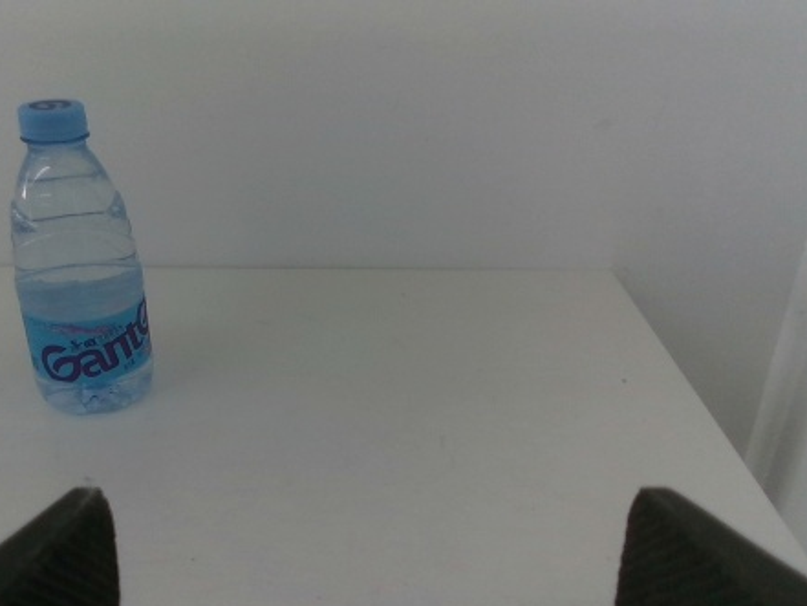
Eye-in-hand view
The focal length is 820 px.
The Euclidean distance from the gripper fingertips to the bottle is 13 inches.
